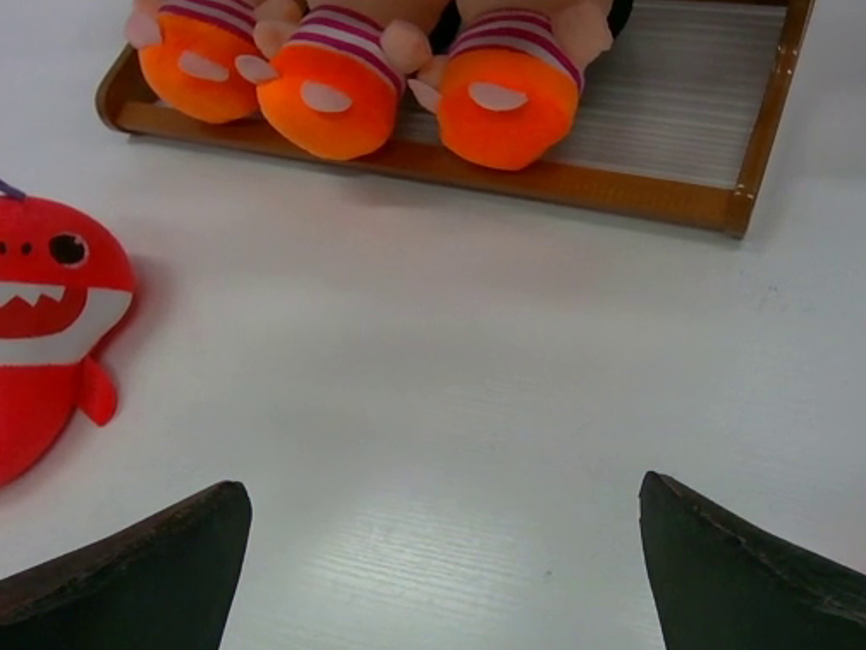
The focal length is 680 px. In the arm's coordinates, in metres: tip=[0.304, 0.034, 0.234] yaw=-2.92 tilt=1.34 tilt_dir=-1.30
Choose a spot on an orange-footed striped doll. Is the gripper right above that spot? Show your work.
Orange-footed striped doll: pixel (334, 73)
Spot straight below the gripper: (560, 628)
Gap right in the image ≈ -0.093 m
Gap up in the image ≈ 0.292 m
Image right, in the arm's axes = (cos(yaw), sin(yaw)) = (cos(-2.92), sin(-2.92)) = (-0.976, -0.220)
Image up, in the arm's axes = (-sin(yaw), cos(yaw)) = (0.220, -0.976)
Move = gap right * image right + gap up * image up = -0.093 * (-0.976, -0.220) + 0.292 * (0.220, -0.976) = (0.155, -0.265) m
Goal = tip + move = (0.304, 0.034) + (0.155, -0.265) = (0.459, -0.231) m
Length of the move = sqrt(0.155^2 + (-0.265)^2) = 0.307 m
Lined up (within 0.02 m)? 0.307 >= 0.02, so no
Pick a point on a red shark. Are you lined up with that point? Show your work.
Red shark: pixel (21, 281)
Spot straight below the gripper: (560, 628)
Gap right in the image ≈ -0.298 m
Gap up in the image ≈ 0.200 m
Image right, in the arm's axes = (cos(yaw), sin(yaw)) = (cos(-2.92), sin(-2.92)) = (-0.976, -0.220)
Image up, in the arm's axes = (-sin(yaw), cos(yaw)) = (0.220, -0.976)
Move = gap right * image right + gap up * image up = -0.298 * (-0.976, -0.220) + 0.200 * (0.220, -0.976) = (0.335, -0.130) m
Goal = tip + move = (0.304, 0.034) + (0.335, -0.130) = (0.639, -0.096) m
Length of the move = sqrt(0.335^2 + (-0.130)^2) = 0.359 m
Lined up (within 0.02 m)? 0.359 >= 0.02, so no
